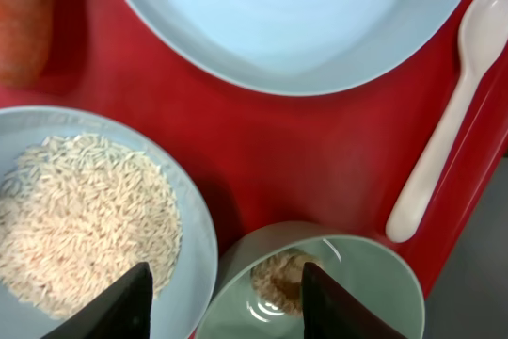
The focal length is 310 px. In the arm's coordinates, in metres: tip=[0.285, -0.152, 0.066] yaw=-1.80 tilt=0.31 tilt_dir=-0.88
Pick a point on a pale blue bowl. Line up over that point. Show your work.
Pale blue bowl: at (286, 47)
Where the gripper would land: (201, 204)
Gap right in the picture ≈ 0.043 m
Gap up in the picture ≈ 0.082 m
Picture right, in the arm's axes = (cos(yaw), sin(yaw)) = (cos(-1.80), sin(-1.80)) = (-0.227, -0.974)
Picture up, in the arm's axes = (-sin(yaw), cos(yaw)) = (0.974, -0.227)
Move = gap right · picture right + gap up · picture up = 0.043 · (-0.227, -0.974) + 0.082 · (0.974, -0.227) = (0.070, -0.060) m
New position = tip + move = (0.285, -0.152) + (0.070, -0.060) = (0.355, -0.212) m
Length of the move = √(0.070² + (-0.060)²) = 0.092 m
Lined up before the move (within 0.02 m)? 0.092 ≥ 0.02, so no
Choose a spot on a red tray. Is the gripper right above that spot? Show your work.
Red tray: at (286, 158)
Where the gripper would land: (201, 204)
Gap right in the picture ≈ 0.046 m
Gap up in the picture ≈ 0.025 m
Picture right, in the arm's axes = (cos(yaw), sin(yaw)) = (cos(-1.80), sin(-1.80)) = (-0.227, -0.974)
Picture up, in the arm's axes = (-sin(yaw), cos(yaw)) = (0.974, -0.227)
Move = gap right · picture right + gap up · picture up = 0.046 · (-0.227, -0.974) + 0.025 · (0.974, -0.227) = (0.014, -0.050) m
New position = tip + move = (0.285, -0.152) + (0.014, -0.050) = (0.299, -0.202) m
Length of the move = √(0.014² + (-0.050)²) = 0.052 m
Lined up (within 0.02 m)? 0.052 ≥ 0.02, so no
